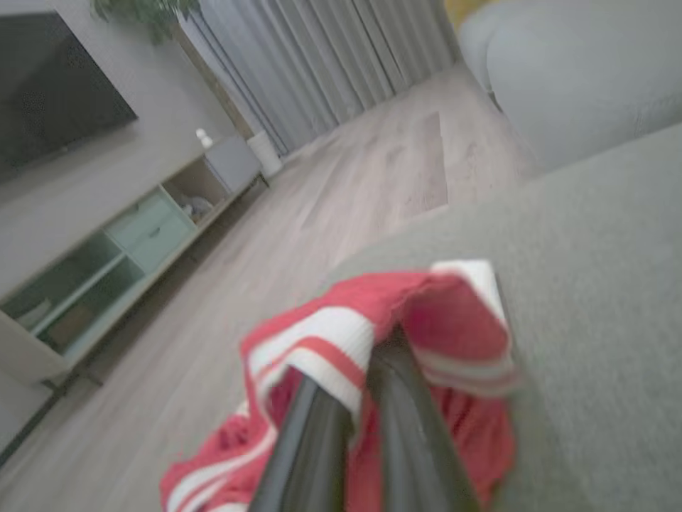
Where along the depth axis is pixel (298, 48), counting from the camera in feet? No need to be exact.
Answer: approximately 11 feet
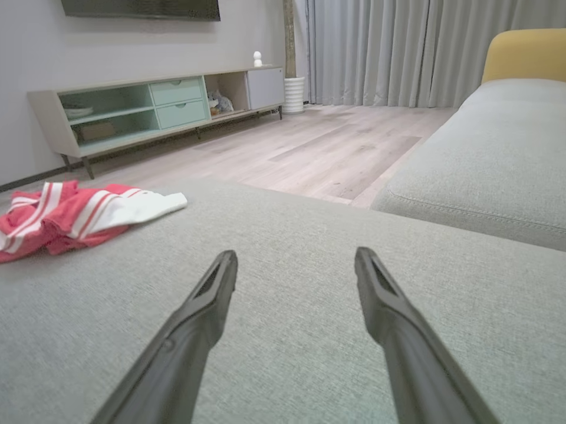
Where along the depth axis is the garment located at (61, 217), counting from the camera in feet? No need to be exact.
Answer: approximately 1 foot
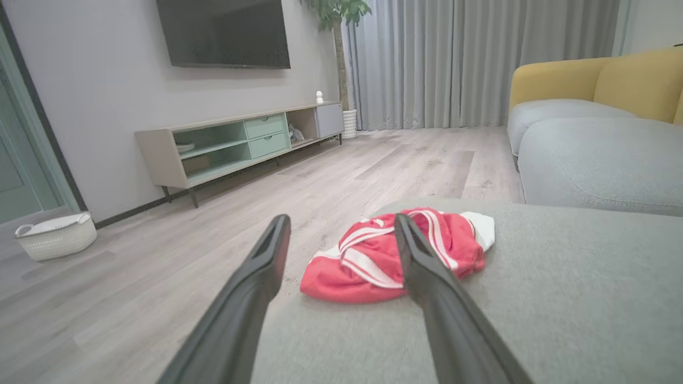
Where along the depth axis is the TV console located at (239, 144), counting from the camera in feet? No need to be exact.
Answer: approximately 7 feet
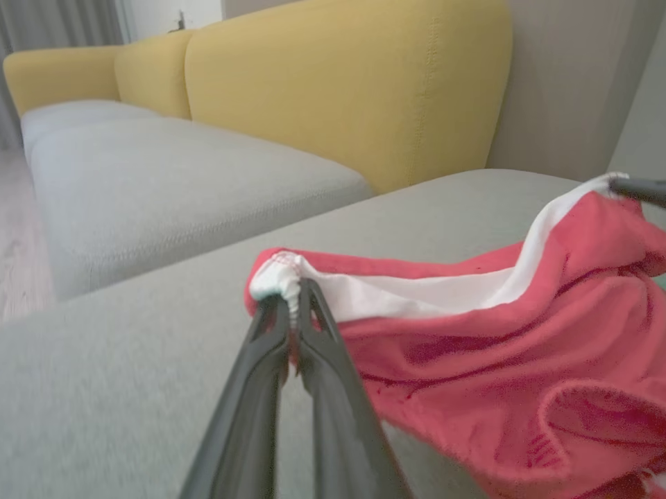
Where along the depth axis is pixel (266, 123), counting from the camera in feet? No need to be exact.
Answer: approximately 3 feet
